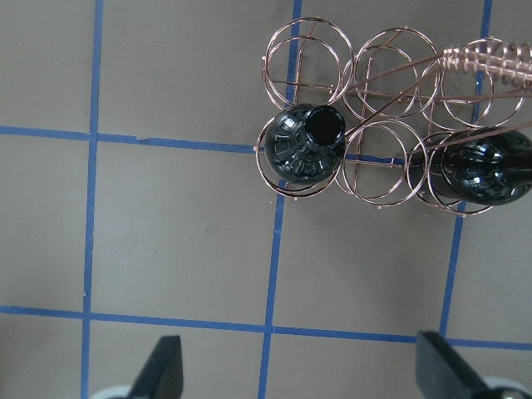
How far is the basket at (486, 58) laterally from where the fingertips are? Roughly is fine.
right: 87 mm

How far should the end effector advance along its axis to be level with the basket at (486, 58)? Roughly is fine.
24 mm

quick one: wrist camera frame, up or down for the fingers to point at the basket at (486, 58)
up

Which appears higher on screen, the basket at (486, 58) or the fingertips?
the basket at (486, 58)

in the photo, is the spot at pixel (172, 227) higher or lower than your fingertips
higher

